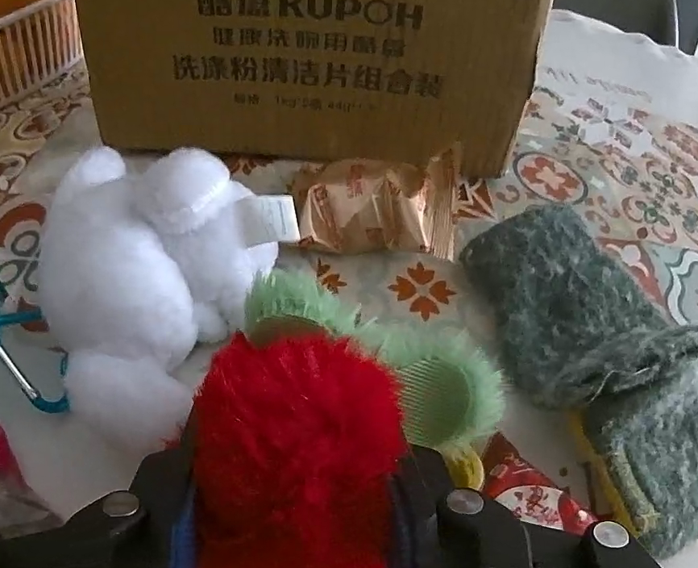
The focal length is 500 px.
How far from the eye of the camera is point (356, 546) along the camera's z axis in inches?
3.24

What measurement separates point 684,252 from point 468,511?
0.267 m

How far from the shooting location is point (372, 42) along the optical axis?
211 mm

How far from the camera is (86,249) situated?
144 millimetres

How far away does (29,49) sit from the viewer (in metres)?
0.288

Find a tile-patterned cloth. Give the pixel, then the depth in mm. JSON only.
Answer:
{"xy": [686, 226], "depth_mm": 275}

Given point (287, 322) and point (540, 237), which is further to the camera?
point (540, 237)

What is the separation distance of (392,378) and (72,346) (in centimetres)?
10.7

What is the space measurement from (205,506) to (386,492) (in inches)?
1.35

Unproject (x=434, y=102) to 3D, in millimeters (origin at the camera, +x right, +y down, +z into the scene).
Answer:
(44, -89, 234)

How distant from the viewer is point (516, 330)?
0.630ft

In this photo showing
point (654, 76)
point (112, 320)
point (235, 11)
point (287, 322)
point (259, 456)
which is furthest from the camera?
point (654, 76)

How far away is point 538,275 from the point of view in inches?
7.94

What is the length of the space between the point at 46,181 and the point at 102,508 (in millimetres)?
241

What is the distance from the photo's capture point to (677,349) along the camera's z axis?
14.0cm

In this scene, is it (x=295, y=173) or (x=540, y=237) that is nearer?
(x=540, y=237)

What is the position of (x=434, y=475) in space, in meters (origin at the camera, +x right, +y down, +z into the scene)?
(0.017, 0.037, 0.090)

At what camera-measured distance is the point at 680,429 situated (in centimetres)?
15.4
